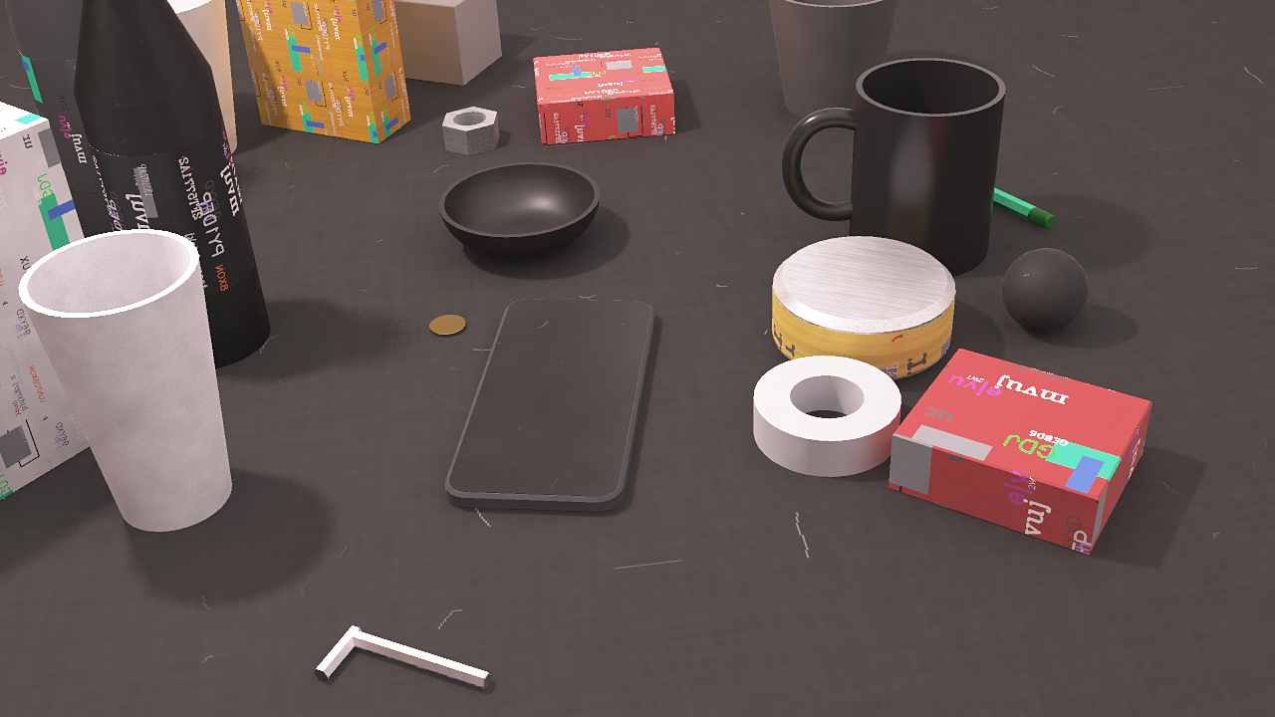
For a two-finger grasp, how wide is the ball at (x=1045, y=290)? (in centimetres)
roughly 3.9 cm
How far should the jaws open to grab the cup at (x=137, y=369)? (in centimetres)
roughly 5.7 cm
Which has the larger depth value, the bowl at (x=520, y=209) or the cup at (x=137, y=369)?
the bowl
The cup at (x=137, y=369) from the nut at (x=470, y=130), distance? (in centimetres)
roughly 36.8 cm
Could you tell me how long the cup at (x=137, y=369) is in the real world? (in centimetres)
roughly 12.2 cm
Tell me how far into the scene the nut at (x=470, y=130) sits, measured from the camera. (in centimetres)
roughly 85.2 cm
